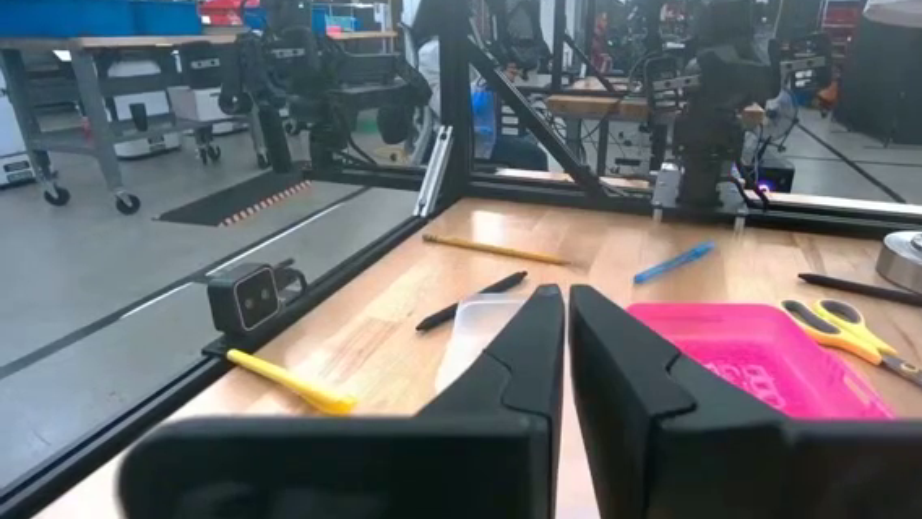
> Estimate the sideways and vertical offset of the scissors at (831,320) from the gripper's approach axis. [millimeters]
right 264 mm; down 183 mm
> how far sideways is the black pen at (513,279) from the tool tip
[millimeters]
left 16 mm
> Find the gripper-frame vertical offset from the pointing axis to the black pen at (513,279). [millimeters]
down 183 mm
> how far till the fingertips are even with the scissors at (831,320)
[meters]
0.306 m
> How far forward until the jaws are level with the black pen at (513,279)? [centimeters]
38.7 cm
